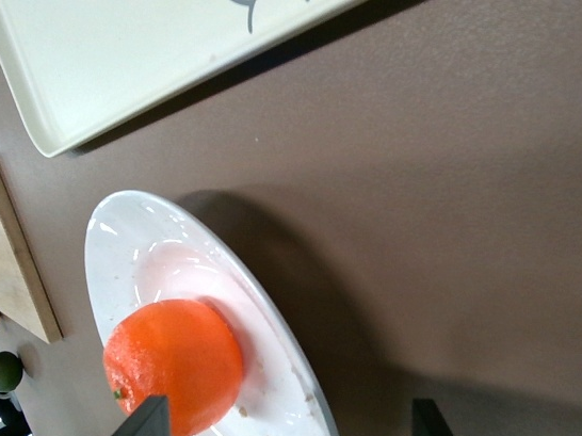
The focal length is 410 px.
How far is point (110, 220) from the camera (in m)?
0.227
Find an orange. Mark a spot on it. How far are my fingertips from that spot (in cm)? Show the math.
Where the fingertips would meet: at (294, 407), depth ≈ 16.4 cm
Orange: at (173, 349), depth ≈ 19.7 cm
Ahead = object depth - fingertip depth = 19.7 - 16.4 = 3.3 cm
Right of the fingertips ≈ -6.0 cm
Down from the fingertips ≈ -1.6 cm
Distance = √(ahead² + right² + down²) = √(3.3² + (-6.0)² + (-1.6)²) = 7.0 cm
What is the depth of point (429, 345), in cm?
15.1
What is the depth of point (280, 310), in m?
0.204
